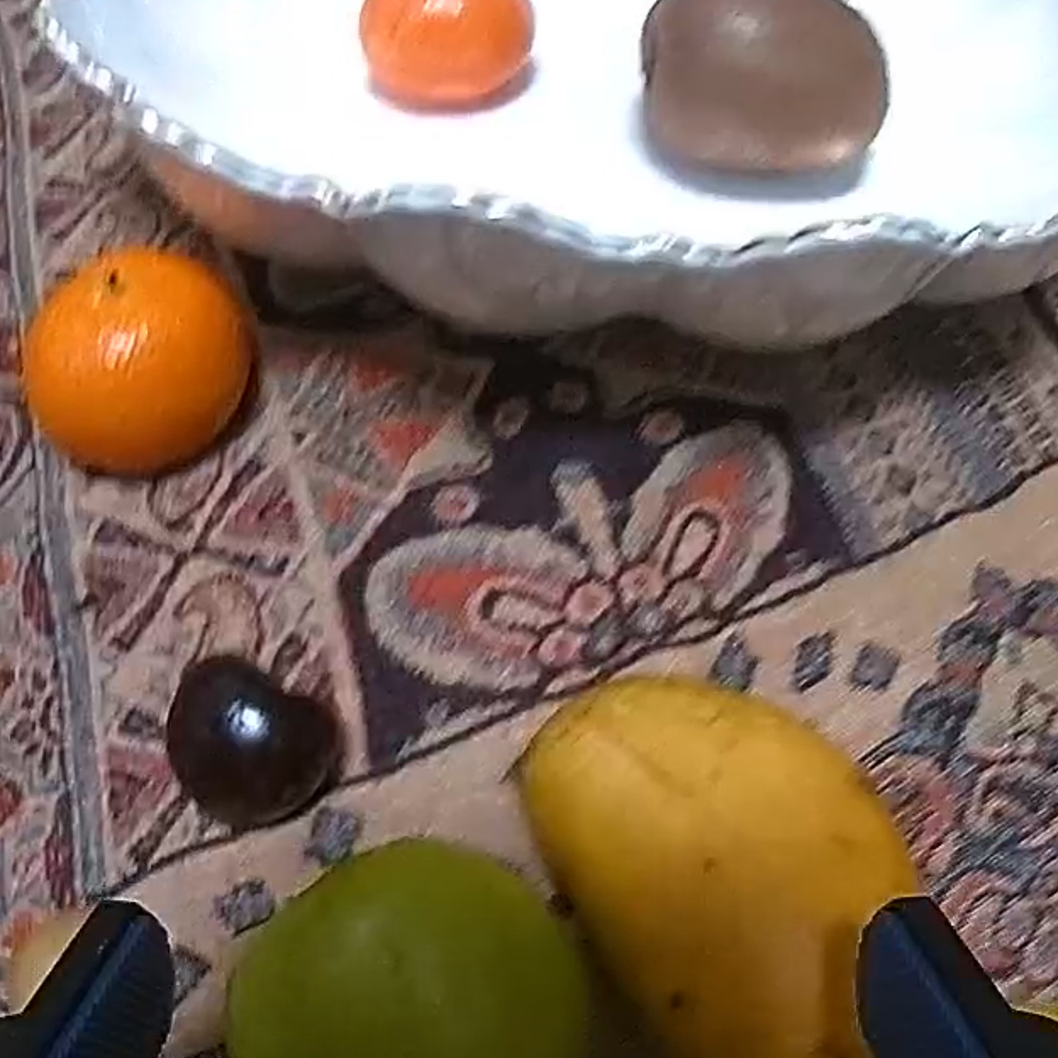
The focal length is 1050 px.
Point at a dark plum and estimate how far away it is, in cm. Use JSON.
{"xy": [250, 740], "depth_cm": 15.9}
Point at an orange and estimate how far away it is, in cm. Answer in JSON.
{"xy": [139, 356], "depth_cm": 18.3}
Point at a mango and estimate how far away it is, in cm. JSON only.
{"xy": [718, 892], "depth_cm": 13.5}
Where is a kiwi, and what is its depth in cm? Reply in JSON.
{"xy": [768, 66], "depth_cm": 20.8}
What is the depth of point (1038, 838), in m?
0.169
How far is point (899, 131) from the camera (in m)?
0.256
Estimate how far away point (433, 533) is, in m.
0.201
